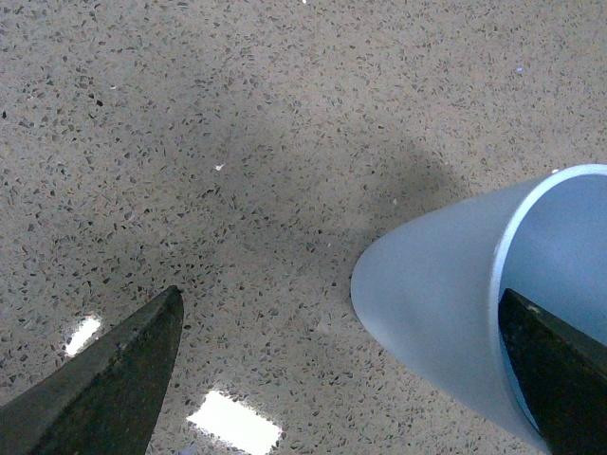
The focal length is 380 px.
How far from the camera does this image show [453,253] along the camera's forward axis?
0.338 feet

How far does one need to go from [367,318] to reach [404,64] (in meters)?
0.142

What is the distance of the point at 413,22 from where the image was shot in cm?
21.7

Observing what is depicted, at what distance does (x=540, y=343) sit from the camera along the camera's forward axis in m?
0.084

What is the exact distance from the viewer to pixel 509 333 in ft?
0.317

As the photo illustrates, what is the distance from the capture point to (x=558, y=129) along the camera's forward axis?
0.247 meters

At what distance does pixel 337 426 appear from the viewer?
0.180m

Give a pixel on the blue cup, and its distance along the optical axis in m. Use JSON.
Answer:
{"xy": [442, 299], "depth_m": 0.103}

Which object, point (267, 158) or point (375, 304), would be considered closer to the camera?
point (375, 304)

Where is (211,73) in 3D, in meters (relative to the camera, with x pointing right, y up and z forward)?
(-0.043, 0.074, 0.175)

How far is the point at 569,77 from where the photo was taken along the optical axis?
0.837ft

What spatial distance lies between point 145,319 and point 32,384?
9.7 centimetres

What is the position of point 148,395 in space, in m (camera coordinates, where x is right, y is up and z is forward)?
(-0.034, -0.036, 0.083)

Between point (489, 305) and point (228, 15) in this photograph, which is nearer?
point (489, 305)

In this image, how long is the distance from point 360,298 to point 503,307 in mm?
73

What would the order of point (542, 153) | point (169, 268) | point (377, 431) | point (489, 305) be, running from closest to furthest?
1. point (489, 305)
2. point (169, 268)
3. point (377, 431)
4. point (542, 153)

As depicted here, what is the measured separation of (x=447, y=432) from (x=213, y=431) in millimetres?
123

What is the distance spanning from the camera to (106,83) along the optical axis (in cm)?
16.0
